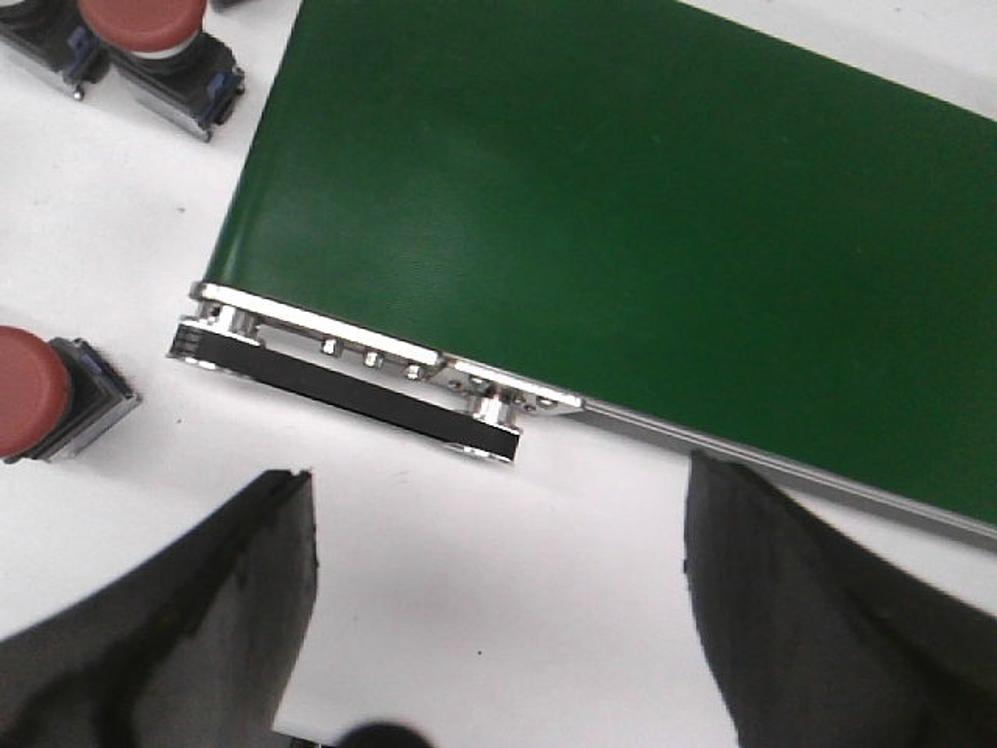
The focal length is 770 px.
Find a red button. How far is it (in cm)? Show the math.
Location: (36, 385)
Endpoints: (35, 337), (35, 444)
Span in the image = 444 - 337 = 107 px
Physical span: about 3.1 cm
Distance = focal length * physical span / span in the image = 770 * 3.1 / 107 = 22.3 cm
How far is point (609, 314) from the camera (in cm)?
26.5
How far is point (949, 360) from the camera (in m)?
0.284
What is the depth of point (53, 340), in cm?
27.5
